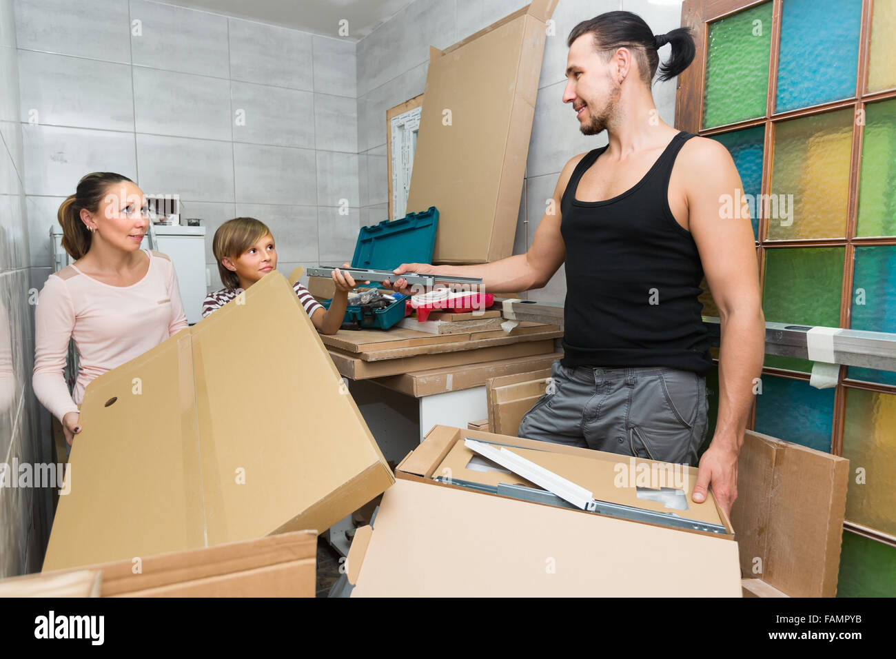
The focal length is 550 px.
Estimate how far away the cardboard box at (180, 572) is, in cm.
50.6
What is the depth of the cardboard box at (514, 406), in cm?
156.6
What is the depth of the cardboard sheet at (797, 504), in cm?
114.0
